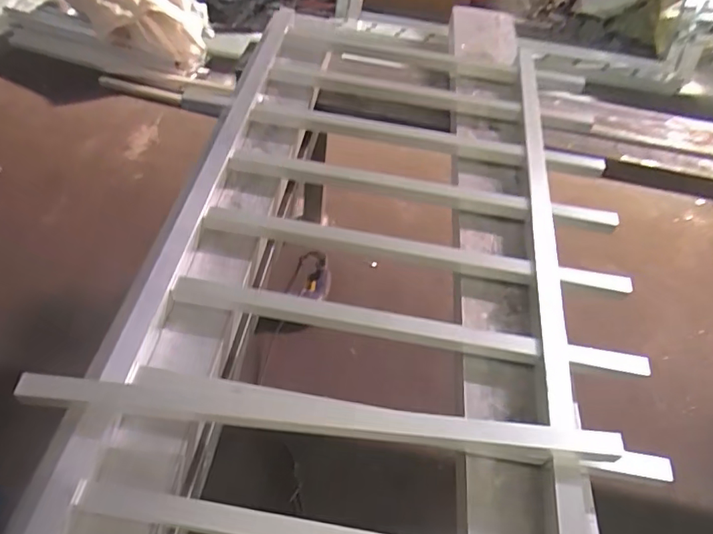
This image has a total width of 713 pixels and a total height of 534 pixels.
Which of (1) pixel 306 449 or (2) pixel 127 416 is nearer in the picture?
(2) pixel 127 416

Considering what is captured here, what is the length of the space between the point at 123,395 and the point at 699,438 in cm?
139.8

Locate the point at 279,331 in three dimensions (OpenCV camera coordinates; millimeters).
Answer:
(-205, 173, 1429)

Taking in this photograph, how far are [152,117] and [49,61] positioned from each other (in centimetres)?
53.8

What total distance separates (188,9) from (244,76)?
42.83 inches

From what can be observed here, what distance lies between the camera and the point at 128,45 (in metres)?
2.04

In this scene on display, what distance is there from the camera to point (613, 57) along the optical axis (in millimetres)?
2294

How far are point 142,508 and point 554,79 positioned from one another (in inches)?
41.94

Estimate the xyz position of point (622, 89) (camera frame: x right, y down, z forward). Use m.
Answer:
(1.163, -0.778, 2.329)

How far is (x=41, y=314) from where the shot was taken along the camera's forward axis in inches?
53.76

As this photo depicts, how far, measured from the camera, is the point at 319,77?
109.3 cm

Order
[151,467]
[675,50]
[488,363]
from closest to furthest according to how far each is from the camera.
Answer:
[151,467] → [488,363] → [675,50]

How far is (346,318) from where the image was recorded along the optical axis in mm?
715

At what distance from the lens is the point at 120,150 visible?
1.83 m

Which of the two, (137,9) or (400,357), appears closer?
(400,357)

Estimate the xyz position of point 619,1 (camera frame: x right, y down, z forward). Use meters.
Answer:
(1.183, -1.193, 2.392)

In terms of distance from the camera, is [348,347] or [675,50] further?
[675,50]

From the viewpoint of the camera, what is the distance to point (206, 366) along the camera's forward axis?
71.0 centimetres

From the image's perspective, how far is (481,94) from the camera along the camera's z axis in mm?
1098

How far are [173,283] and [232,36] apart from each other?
183.8 centimetres

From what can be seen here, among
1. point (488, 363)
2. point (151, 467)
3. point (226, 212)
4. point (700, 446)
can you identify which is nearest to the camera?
point (151, 467)

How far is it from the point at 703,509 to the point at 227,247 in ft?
4.10

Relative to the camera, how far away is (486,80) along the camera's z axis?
116.5 cm
